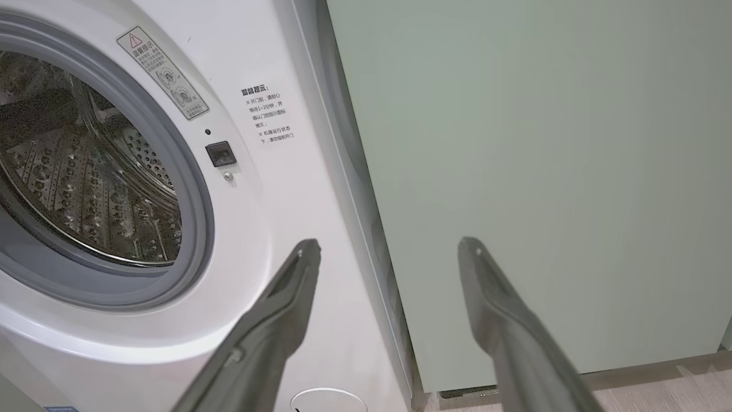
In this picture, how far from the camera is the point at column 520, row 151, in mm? 318 mm.
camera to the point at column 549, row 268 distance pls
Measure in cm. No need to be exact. 38 cm.
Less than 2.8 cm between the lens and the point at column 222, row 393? No.
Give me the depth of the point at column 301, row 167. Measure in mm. 326 mm.
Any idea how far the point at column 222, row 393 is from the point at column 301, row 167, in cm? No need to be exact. 27 cm.
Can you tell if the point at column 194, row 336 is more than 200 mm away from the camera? Yes.
